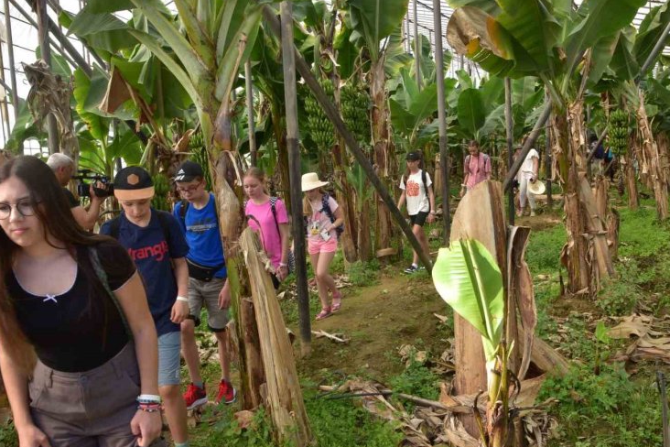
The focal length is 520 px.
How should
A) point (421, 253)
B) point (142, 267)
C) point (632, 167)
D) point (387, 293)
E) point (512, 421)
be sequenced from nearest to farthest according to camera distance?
point (512, 421) → point (142, 267) → point (421, 253) → point (387, 293) → point (632, 167)

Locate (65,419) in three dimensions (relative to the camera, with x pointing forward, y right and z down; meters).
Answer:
(1.79, -0.91, 0.66)

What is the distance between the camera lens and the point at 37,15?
10.1 feet

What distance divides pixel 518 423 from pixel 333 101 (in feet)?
17.7

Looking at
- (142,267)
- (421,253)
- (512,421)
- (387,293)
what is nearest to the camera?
(512,421)

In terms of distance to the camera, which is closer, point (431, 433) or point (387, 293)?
point (431, 433)

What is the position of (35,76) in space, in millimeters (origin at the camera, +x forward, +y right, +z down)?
(3222, -1828, -897)

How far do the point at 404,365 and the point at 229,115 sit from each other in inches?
90.6

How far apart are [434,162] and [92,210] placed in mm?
9809

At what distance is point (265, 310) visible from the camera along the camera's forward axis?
2.66 meters

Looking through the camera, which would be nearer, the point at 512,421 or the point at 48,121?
the point at 512,421

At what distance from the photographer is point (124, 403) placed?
183 cm

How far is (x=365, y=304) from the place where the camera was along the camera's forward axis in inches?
228

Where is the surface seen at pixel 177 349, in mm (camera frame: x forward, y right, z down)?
(2877, -865, 691)

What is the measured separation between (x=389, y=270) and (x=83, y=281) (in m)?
5.67

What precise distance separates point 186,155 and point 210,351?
192 centimetres

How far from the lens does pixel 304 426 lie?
2726 millimetres

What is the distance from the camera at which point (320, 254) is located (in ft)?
17.0

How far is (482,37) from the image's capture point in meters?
4.14

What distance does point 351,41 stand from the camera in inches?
253

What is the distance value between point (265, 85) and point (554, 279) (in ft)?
13.5

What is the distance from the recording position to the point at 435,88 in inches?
293

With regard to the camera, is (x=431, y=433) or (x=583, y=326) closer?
(x=431, y=433)
